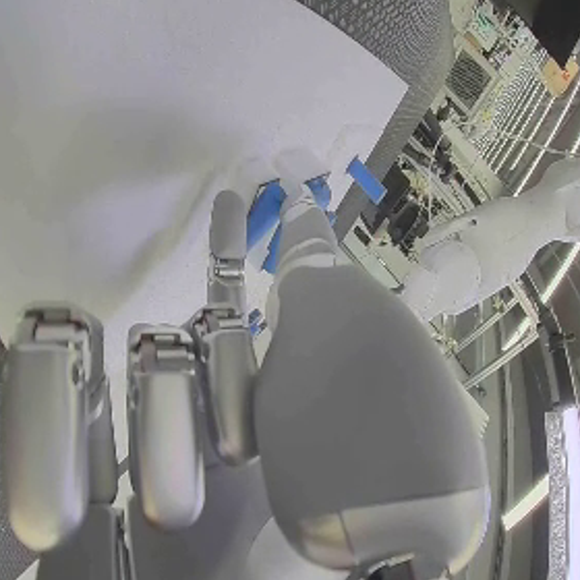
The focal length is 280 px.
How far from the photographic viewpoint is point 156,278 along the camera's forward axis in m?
0.127

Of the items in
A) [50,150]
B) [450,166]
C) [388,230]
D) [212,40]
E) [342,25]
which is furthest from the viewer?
[388,230]

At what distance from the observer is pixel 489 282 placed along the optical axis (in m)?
0.368

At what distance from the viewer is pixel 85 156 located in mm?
61

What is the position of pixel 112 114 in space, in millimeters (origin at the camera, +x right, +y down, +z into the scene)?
(-48, -39, 61)

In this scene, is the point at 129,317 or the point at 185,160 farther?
the point at 129,317

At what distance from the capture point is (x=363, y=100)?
20.3 centimetres

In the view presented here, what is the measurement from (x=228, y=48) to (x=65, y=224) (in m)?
0.070

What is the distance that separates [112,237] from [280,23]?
0.296 feet

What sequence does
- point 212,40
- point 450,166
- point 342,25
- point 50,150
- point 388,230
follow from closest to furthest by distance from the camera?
point 50,150 → point 212,40 → point 342,25 → point 450,166 → point 388,230

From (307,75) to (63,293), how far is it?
13.4 centimetres

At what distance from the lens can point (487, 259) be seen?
0.364m

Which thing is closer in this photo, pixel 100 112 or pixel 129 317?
pixel 100 112

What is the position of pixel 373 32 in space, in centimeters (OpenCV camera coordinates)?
(5.6, -13.3, 14.7)

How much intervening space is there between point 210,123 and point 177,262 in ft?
0.205

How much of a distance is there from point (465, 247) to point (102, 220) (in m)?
0.435

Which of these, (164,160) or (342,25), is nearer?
(164,160)

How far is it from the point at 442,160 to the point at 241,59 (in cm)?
78.8

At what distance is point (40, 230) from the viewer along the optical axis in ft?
0.195

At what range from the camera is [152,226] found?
10.3 cm

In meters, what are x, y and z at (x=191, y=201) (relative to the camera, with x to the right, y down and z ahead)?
(-0.043, -0.031, 0.115)

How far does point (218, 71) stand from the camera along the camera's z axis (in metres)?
0.082

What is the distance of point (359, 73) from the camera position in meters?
0.167
